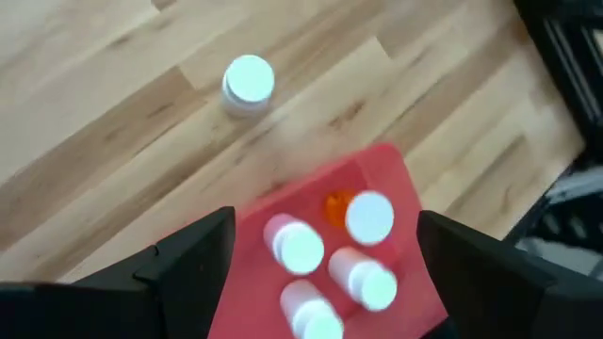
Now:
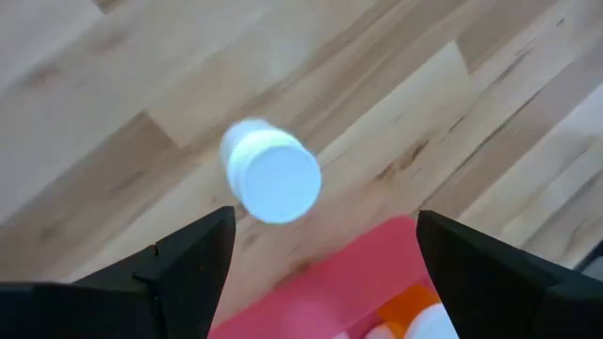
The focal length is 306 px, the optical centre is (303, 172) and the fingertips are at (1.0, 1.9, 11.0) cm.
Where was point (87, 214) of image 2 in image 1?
[133, 127]
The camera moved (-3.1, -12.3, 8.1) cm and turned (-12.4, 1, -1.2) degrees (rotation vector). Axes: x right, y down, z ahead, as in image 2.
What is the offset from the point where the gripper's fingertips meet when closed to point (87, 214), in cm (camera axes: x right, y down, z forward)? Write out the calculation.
In image 1: (133, 127)
Lens distortion: small
Corrected for the turn = (133, 127) rotated by (12.4, -1, 1.2) degrees = (117, 51)
Shift in y = 51 - 214 = -163 px
Pixels from centre = 51 - 172 = -121 px
Depth = (focal length × move down - pixels from centre × move ahead) / shift = (306 × (-12.3) - (-121) × 8.1) / (-163) = (-3763.8 - (-980.1)) / (-163) = -2783.7 / (-163) = 17.1 cm
Right of the camera = (x - centre x) × depth / focal length = (87 - 303) × 17.1 / 306 = -12.1 cm
Down from the camera = (y - centre y) × depth / focal length = (214 - 172) × 17.1 / 306 = 2.3 cm
From the fingertips = (right, down, depth) - fingertips = (-12.1, 2.3, 17.1) - (1.0, 1.9, 11.0) = (-13.1, 0.4, 6.1) cm
Between the fingers? no
